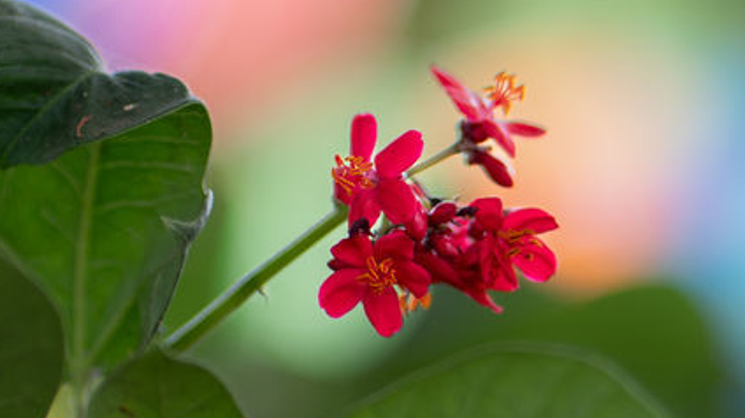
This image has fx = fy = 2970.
Taking its longest dimension, the leaf stem seen at (274, 267) measures about 5 centimeters.
A gripper closing on the red flower cluster seen at (427, 225) needs an opening of about 5 centimeters.
The estimated depth of the leaf stem seen at (274, 267) from the camera is 45 centimeters.
As far as I can tell, the red flower cluster seen at (427, 225) is 46 centimeters from the camera.
